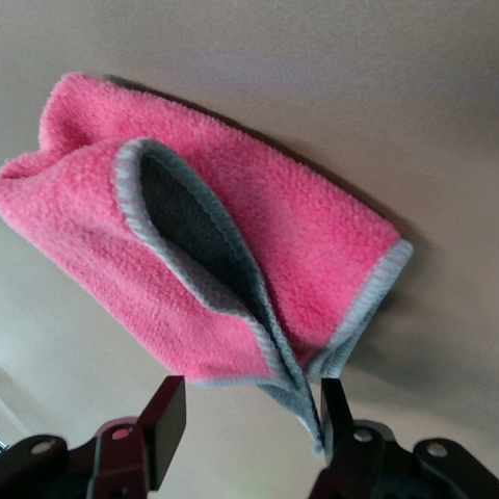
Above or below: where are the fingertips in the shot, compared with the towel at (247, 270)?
Below.

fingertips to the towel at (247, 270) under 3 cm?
Nope.

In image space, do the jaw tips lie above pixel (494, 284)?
Nope.

